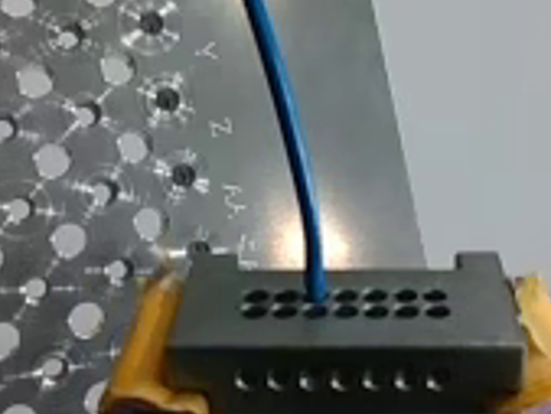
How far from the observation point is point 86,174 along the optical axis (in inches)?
9.70

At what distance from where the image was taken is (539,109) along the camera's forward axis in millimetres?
881

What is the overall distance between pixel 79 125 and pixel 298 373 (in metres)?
0.15

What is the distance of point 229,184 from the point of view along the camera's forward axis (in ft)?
0.84

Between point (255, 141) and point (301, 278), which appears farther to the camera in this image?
point (255, 141)

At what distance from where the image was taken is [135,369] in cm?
11.6

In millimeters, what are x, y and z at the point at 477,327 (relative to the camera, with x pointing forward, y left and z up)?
(113, -23, -14)

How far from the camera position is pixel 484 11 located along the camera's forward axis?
2.844ft

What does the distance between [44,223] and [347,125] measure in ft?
0.27

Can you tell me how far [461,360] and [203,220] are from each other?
0.15 metres

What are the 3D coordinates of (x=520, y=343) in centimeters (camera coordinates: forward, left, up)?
(11.0, -2.8, -1.5)

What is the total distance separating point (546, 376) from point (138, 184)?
15.5 cm

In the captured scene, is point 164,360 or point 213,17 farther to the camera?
point 213,17

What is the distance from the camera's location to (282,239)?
0.26m

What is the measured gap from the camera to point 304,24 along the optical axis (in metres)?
0.26

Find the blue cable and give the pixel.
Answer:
[265,34]

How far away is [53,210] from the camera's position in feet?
0.80

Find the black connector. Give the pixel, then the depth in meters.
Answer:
(347, 337), 0.112 meters
